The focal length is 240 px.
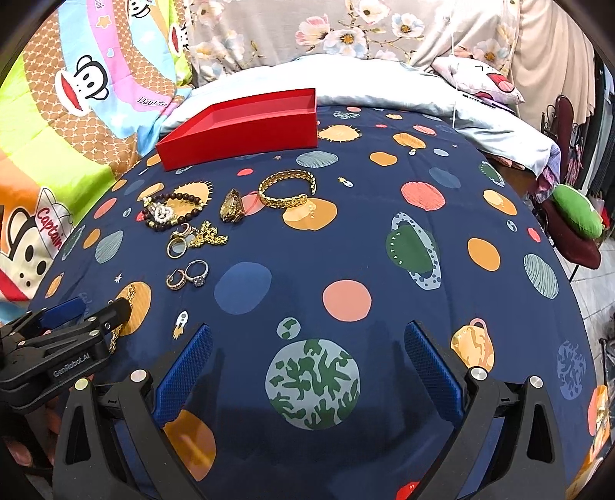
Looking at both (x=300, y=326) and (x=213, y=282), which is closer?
(x=300, y=326)

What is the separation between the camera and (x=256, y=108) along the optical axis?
0.439 meters

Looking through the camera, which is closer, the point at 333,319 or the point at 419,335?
the point at 419,335

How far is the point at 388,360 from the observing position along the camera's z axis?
4.72 inches

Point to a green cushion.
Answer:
(576, 212)

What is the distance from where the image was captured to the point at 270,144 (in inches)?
11.30

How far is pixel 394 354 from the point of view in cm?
12.2

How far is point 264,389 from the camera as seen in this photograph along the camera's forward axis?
115mm

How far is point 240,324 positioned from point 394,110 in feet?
1.725

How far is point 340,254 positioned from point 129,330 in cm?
17.5

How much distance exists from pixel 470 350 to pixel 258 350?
0.424ft

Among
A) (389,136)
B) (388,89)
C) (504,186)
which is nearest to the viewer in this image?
(504,186)

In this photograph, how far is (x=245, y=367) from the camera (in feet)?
0.406

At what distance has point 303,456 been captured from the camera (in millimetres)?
89

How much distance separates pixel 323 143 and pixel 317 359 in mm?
281

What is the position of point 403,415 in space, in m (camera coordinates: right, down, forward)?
(0.050, 0.082, 0.098)

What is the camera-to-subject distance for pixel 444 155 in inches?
10.92

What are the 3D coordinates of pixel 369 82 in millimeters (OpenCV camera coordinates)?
(182, -529, 553)
